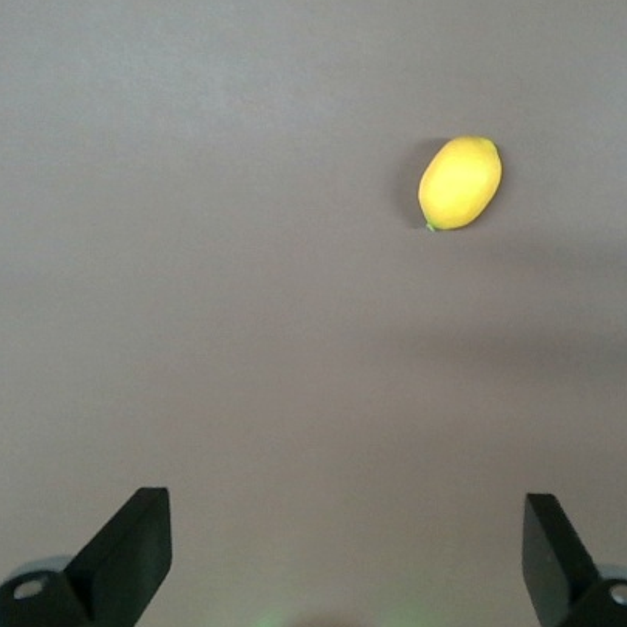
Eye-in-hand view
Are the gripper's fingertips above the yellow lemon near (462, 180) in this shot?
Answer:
No.
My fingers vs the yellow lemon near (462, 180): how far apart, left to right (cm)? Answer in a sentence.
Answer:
Relative to the jaws, the side-to-side position of the yellow lemon near (462, 180) is 7.5 cm to the right.
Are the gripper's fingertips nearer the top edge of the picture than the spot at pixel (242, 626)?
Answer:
Yes.
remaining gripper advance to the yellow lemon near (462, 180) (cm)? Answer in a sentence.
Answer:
Projected onto the approach axis, the distance from the fingertips to the yellow lemon near (462, 180) comes to 36.3 cm.
